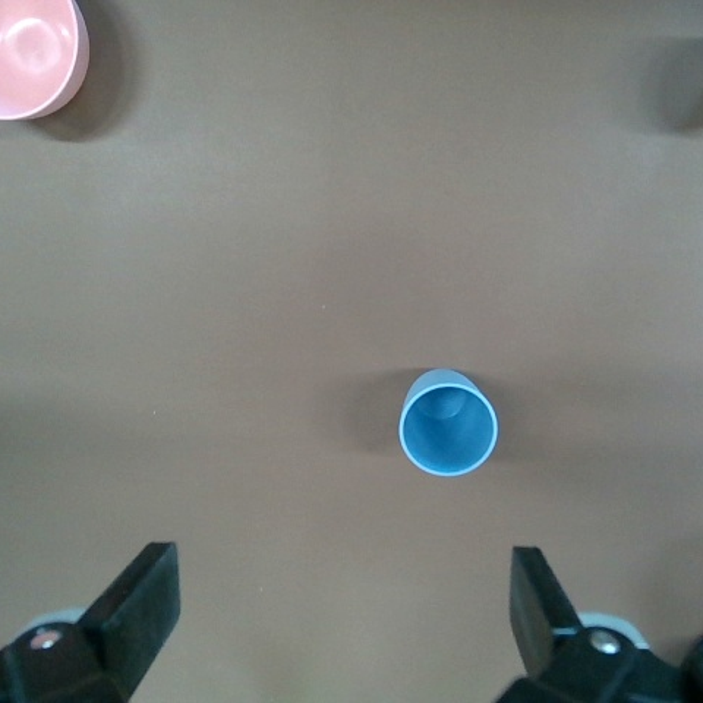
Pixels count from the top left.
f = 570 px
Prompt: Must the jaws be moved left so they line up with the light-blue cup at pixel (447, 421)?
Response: nope

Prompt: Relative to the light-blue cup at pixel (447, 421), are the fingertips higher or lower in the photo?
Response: lower

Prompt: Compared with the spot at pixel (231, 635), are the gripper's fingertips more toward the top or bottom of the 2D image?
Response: top

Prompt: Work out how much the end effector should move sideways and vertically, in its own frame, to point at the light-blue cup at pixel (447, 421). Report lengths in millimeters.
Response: right by 73 mm / down by 50 mm

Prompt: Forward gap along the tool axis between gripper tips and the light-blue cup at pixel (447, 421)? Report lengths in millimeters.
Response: 382 mm

